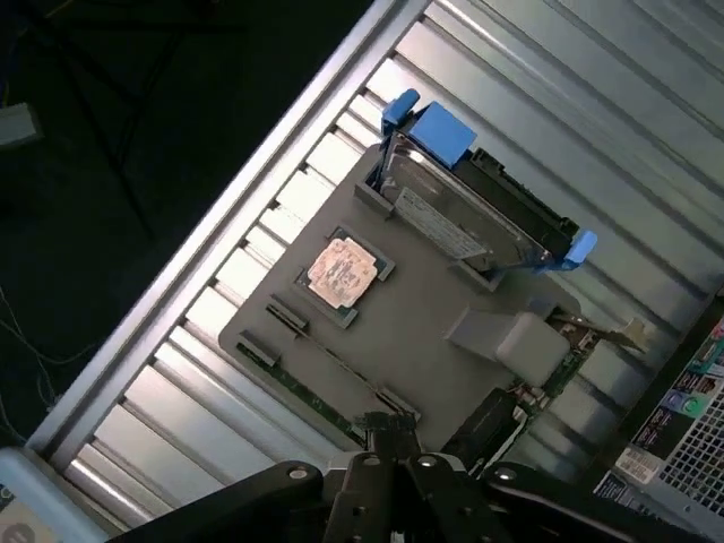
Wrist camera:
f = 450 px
- greater camera distance (the point at (x=87, y=136), the point at (x=94, y=395)): The point at (x=87, y=136).
- distance from the point at (x=87, y=136) to the point at (x=59, y=241): 29.4 centimetres.
- larger camera distance the point at (x=576, y=501) or the point at (x=59, y=241): The point at (x=59, y=241).
- the point at (x=34, y=77) camera range: 120.1 centimetres.
- larger camera distance the point at (x=333, y=31) or the point at (x=704, y=223): The point at (x=333, y=31).
